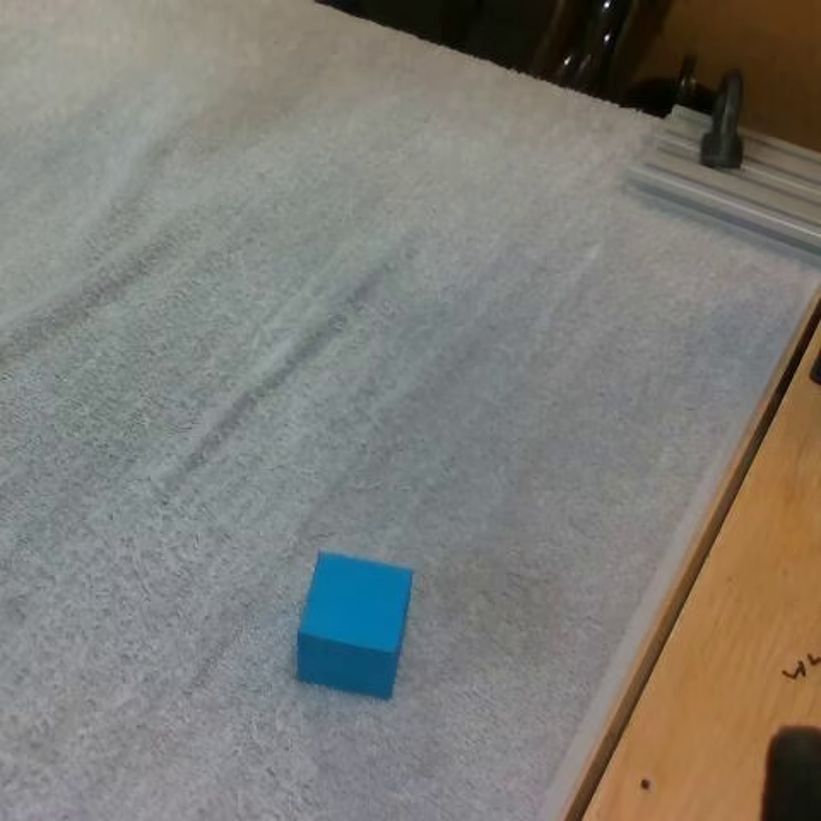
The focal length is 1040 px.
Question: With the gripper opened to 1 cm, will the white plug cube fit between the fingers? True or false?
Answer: This image doesn't seem to have a white plug cube in it.

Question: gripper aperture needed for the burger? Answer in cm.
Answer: I can't find the burger in this picture.

